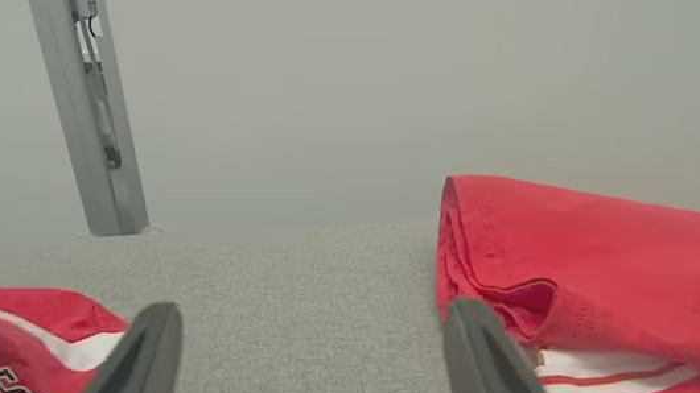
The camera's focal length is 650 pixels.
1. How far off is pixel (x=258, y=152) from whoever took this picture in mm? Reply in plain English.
Around 737 mm.
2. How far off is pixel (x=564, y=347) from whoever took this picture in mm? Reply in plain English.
Around 267 mm.
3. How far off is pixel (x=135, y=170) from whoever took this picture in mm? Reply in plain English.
Around 744 mm.
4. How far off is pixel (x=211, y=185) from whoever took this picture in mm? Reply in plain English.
Around 751 mm.
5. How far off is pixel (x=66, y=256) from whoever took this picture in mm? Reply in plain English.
Around 423 mm.
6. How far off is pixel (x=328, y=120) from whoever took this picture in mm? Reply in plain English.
Around 724 mm.
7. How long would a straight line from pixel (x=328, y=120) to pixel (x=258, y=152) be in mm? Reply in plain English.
The distance is about 87 mm.
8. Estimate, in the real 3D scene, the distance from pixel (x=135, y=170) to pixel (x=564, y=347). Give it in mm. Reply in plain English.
591 mm
